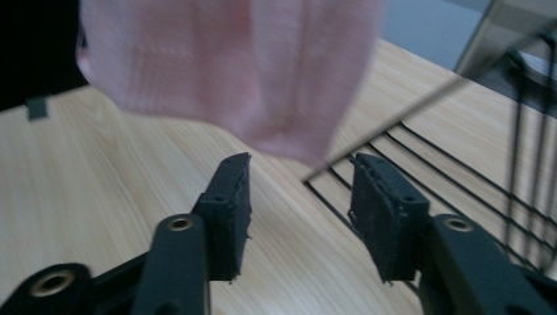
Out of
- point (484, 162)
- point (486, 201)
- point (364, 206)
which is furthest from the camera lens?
point (484, 162)

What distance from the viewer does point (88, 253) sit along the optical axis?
0.764ft

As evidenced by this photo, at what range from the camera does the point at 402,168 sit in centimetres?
30.6

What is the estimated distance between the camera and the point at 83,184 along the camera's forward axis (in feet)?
0.922

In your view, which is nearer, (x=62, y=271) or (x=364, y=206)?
(x=62, y=271)

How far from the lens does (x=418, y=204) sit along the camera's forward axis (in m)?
0.070

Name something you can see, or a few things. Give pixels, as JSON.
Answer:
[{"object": "pink knit hat", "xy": [230, 72]}, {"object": "black wire rack", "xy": [461, 177]}]

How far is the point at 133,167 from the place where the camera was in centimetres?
29.7

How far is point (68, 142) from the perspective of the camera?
32.0 centimetres

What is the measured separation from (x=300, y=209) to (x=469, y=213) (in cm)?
16.3

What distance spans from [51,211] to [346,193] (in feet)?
0.903

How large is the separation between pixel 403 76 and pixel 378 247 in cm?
41.7

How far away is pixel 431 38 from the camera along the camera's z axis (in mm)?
1307

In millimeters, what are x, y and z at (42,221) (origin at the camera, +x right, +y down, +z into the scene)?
(-209, 57, 252)

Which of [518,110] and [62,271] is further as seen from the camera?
[518,110]

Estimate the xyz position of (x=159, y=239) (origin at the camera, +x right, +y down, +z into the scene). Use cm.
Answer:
(-2.6, 1.8, 6.2)

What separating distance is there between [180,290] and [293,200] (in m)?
0.229

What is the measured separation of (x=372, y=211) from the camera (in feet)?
0.272
